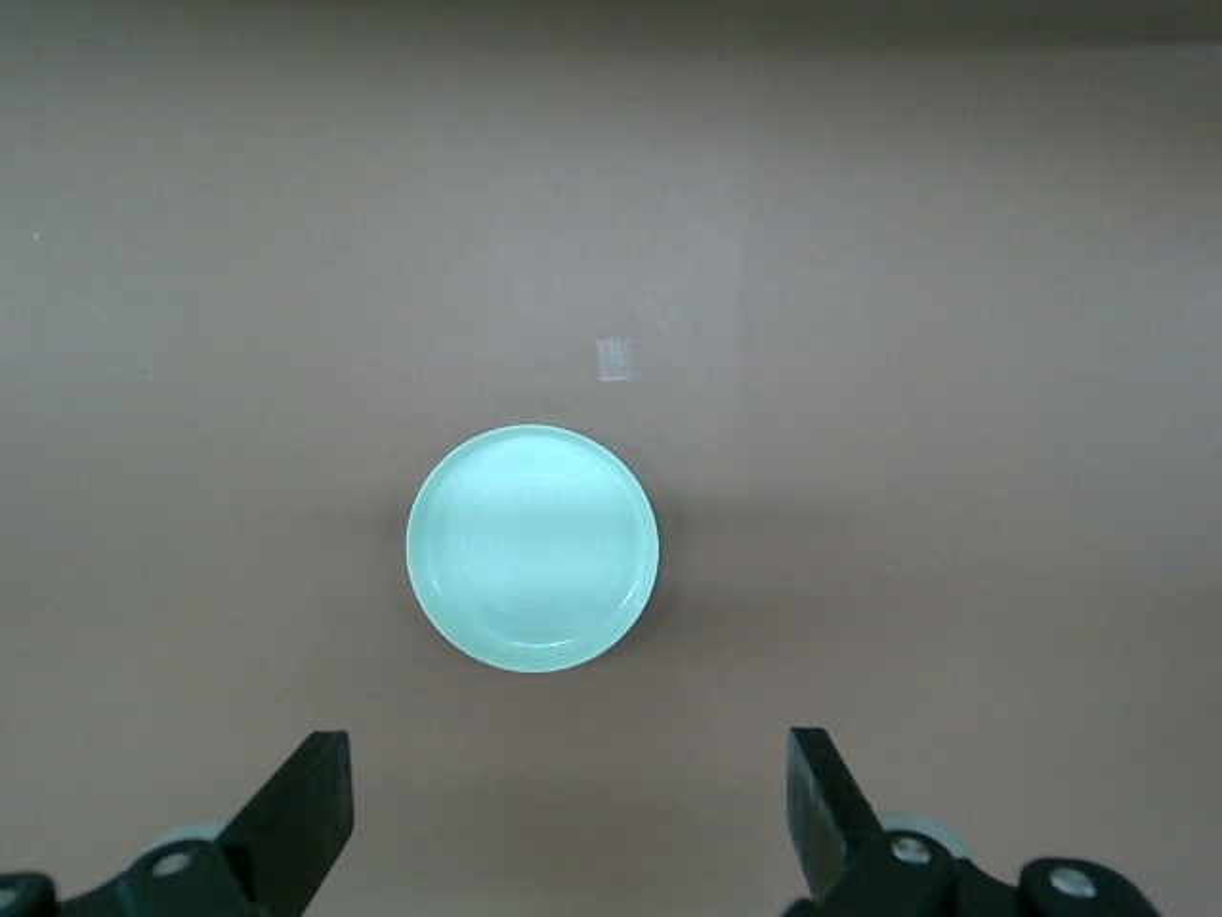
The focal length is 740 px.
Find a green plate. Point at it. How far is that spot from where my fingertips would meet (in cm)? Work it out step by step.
Where the fingertips would meet: at (570, 746), depth ≈ 16.4 cm
Green plate: at (531, 530), depth ≈ 55.6 cm
Ahead = object depth - fingertip depth = 55.6 - 16.4 = 39.2 cm
Right of the fingertips ≈ -5.4 cm
Down from the fingertips ≈ -1.5 cm
Distance = √(ahead² + right² + down²) = √(39.2² + (-5.4)² + (-1.5)²) = 39.6 cm
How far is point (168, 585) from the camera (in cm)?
56.3
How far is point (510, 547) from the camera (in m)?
0.558
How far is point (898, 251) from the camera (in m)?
0.532
